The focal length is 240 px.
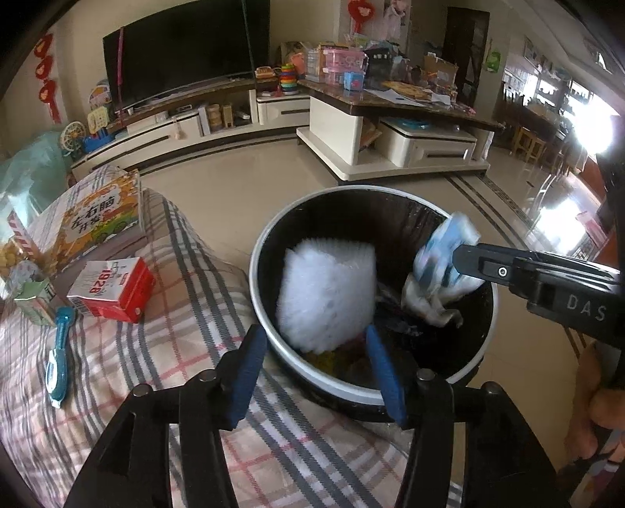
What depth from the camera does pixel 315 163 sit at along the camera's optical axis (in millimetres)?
1318

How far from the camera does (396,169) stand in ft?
3.566

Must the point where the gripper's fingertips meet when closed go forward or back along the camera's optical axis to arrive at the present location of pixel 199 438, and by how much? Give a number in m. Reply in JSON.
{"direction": "back", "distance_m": 0.084}

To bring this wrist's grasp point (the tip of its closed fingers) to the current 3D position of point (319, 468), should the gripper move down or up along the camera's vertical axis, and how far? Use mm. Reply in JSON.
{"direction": "down", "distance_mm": 84}

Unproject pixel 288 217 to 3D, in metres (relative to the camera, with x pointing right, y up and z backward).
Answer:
(-0.025, 0.045, -0.210)

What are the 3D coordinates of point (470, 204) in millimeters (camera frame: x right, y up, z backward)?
(882, 366, -1138)

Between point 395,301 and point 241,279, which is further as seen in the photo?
point 395,301

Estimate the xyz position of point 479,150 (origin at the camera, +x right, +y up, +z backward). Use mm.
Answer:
(1174, 845, -1282)

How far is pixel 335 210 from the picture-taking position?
242 millimetres

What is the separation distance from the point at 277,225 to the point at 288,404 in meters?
0.141

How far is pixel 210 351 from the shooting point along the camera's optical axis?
0.141m

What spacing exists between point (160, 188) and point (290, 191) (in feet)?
2.739

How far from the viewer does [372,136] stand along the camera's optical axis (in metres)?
1.047

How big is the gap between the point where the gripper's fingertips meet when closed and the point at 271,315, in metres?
0.040

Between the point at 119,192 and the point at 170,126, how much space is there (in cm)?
144.0

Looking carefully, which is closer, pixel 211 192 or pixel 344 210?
pixel 344 210

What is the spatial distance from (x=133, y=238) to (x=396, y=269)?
0.306 m

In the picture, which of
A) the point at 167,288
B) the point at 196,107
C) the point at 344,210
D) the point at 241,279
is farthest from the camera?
the point at 196,107

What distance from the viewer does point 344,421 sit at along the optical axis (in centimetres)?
13.1

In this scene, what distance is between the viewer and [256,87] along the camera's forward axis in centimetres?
124.4

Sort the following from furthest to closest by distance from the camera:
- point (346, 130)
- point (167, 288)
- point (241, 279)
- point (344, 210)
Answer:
1. point (346, 130)
2. point (344, 210)
3. point (241, 279)
4. point (167, 288)

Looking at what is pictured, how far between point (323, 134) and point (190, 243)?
121.6cm

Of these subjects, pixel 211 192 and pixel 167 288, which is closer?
pixel 167 288

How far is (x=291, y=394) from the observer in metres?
0.132

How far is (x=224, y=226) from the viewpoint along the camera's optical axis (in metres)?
0.983

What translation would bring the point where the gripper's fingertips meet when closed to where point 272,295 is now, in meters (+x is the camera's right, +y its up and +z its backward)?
(-0.032, 0.014, -0.046)

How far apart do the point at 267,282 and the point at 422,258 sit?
12.1 cm
